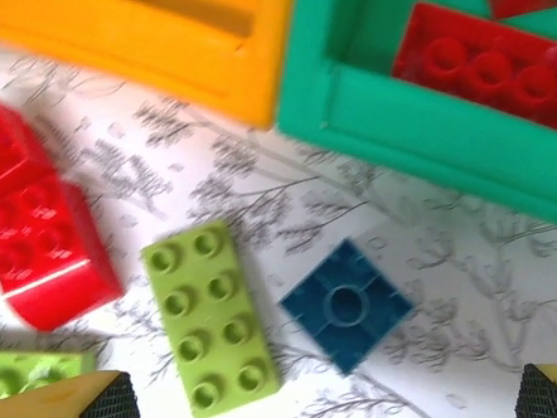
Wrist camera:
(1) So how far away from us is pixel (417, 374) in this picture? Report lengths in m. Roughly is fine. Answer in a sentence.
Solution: Pixel (417, 374) has a depth from the camera of 0.17 m.
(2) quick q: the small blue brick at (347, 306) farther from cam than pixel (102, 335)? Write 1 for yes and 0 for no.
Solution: 0
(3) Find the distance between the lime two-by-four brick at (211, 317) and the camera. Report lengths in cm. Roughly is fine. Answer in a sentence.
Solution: The z-distance from the camera to the lime two-by-four brick at (211, 317) is 17 cm.
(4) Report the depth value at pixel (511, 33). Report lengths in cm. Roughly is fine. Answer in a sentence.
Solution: The camera is separated from pixel (511, 33) by 16 cm.
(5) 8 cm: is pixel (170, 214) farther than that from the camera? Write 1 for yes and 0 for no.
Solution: 1
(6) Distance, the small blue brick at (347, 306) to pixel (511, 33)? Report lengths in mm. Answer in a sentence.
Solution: Pixel (511, 33) lies at a distance from the small blue brick at (347, 306) of about 108 mm.
